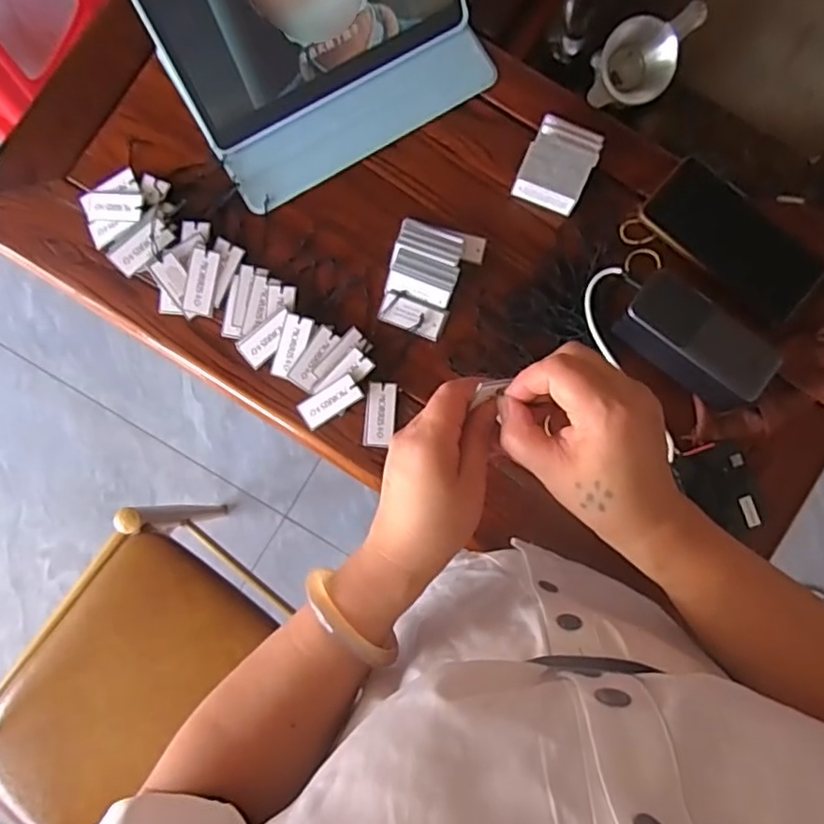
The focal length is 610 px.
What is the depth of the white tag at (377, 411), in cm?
55.8
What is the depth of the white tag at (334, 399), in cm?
55.7
